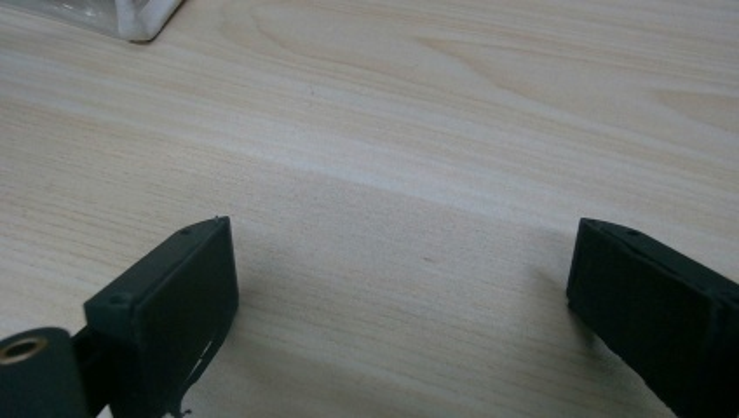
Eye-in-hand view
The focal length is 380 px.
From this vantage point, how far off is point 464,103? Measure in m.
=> About 0.133 m.
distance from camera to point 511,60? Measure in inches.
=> 5.7 in, roughly.
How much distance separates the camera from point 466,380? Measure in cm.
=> I'd say 9.2 cm.
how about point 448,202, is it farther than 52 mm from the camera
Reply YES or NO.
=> YES
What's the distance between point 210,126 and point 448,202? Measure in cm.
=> I'd say 8.3 cm.
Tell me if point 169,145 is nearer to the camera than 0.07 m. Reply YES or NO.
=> NO
